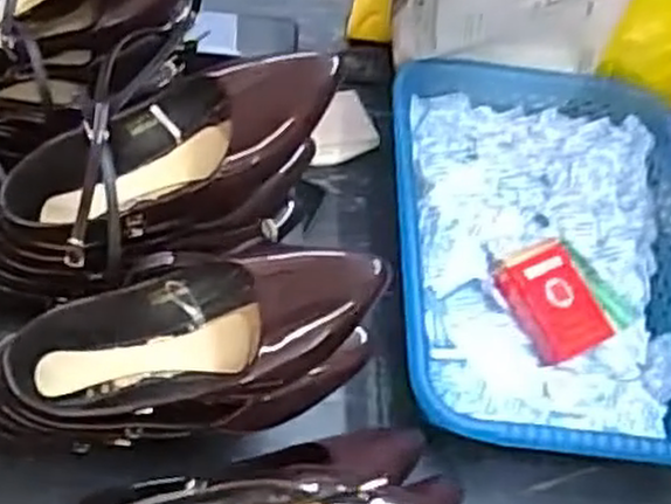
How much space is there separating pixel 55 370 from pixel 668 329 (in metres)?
0.47

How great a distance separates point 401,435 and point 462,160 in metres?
0.25

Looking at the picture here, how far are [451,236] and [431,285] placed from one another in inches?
1.69

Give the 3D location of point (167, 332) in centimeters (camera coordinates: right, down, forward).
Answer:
(-10.7, 5.2, 55.8)

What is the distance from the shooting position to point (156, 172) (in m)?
0.60

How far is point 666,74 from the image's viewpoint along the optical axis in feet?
2.77

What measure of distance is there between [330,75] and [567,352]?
30.4 cm

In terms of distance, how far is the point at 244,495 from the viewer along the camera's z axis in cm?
53.5

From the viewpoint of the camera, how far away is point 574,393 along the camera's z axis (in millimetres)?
709

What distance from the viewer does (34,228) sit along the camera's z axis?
1.821 ft

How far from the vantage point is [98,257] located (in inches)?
23.14

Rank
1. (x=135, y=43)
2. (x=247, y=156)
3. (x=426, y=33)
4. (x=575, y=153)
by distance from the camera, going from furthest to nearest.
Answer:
(x=575, y=153)
(x=426, y=33)
(x=135, y=43)
(x=247, y=156)

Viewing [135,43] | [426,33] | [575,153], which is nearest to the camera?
[135,43]

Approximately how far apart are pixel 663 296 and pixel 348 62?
33.1 cm

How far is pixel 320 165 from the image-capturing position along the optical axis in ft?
2.58

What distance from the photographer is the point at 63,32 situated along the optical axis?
2.118 ft

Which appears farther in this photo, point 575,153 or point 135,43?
point 575,153

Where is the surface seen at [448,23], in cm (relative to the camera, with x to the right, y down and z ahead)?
(8.4, -17.7, 71.1)

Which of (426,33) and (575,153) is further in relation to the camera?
(575,153)

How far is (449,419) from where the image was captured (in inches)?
24.62

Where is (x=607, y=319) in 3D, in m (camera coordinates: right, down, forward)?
(0.202, 0.051, 0.734)

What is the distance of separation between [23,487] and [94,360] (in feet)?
0.37
